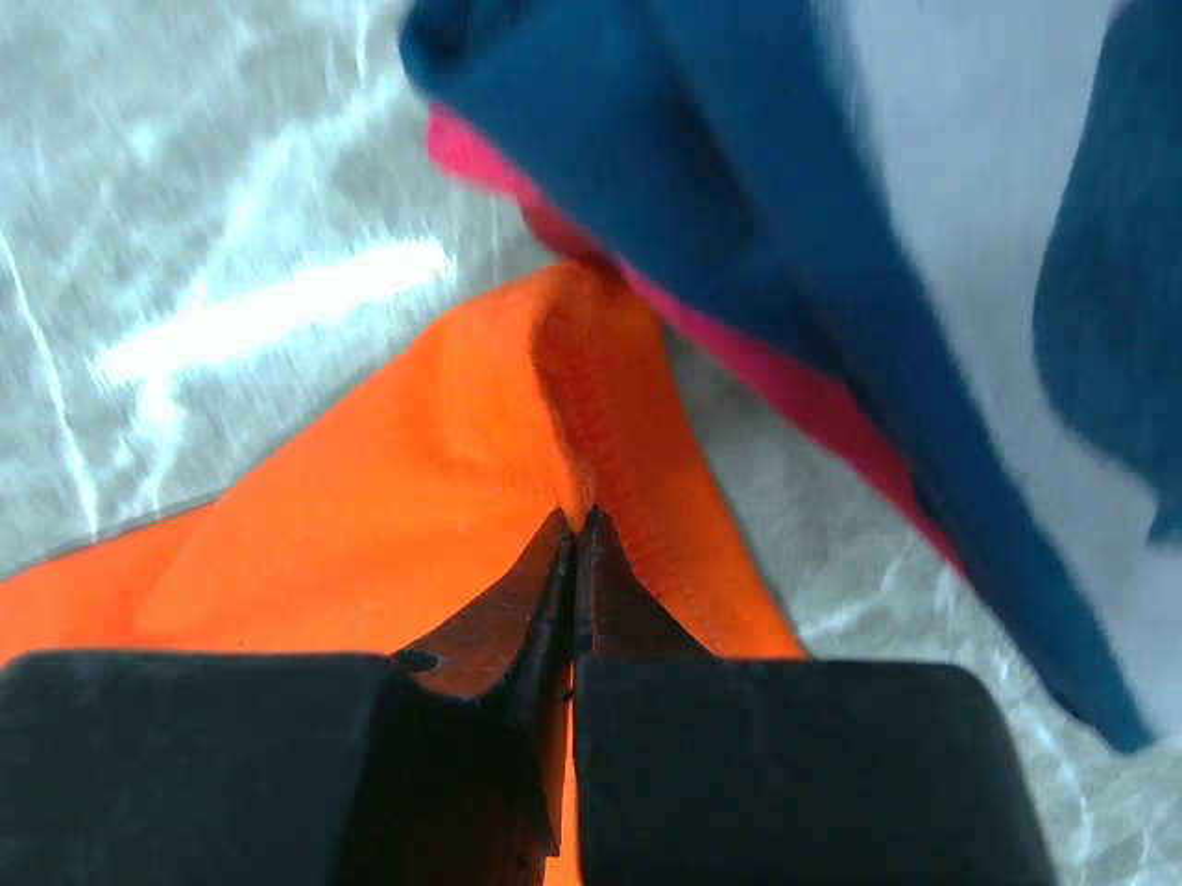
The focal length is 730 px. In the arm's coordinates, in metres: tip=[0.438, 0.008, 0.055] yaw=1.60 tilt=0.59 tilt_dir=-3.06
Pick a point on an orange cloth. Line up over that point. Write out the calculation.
Orange cloth: at (530, 405)
Spot straight below the gripper: (586, 499)
Error right in the image ≈ -0.012 m
Error up in the image ≈ 0.021 m
Image right, in the arm's axes = (cos(yaw), sin(yaw)) = (cos(1.60), sin(1.60)) = (-0.029, 1.000)
Image up, in the arm's axes = (-sin(yaw), cos(yaw)) = (-1.000, -0.029)
Move = error right × image right + error up × image up = -0.012 × (-0.029, 1.000) + 0.021 × (-1.000, -0.029) = (-0.021, -0.013) m
Goal = tip + move = (0.438, 0.008) + (-0.021, -0.013) = (0.417, -0.005) m
Distance to move = √((-0.021)² + (-0.013)²) = 0.025 m
Already lined up (within 0.02 m)? 0.025 ≥ 0.02, so no
